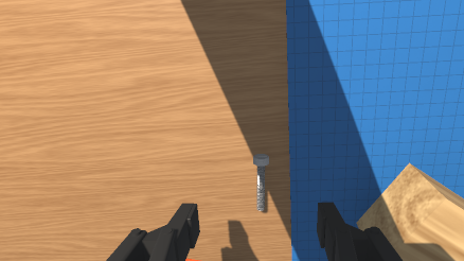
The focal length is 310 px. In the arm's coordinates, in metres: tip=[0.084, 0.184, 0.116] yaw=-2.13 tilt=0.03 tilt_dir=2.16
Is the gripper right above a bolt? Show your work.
Bolt: pixel (261, 178)
Spot straight below the gripper: (260, 183)
Gap right in the image ≈ 0.001 m
Gap up in the image ≈ 0.004 m
Image right, in the arm's axes = (cos(yaw), sin(yaw)) = (cos(-2.13), sin(-2.13)) = (-0.531, -0.848)
Image up, in the arm's axes = (-sin(yaw), cos(yaw)) = (0.848, -0.531)
Move = gap right × image right + gap up × image up = 0.001 × (-0.531, -0.848) + 0.004 × (0.848, -0.531) = (0.003, -0.003) m
Goal = tip + move = (0.084, 0.184) + (0.003, -0.003) = (0.087, 0.181) m
Distance to move = √(0.003² + (-0.003)²) = 0.004 m
Lined up (within 0.02 m)? 0.004 < 0.02, so yes
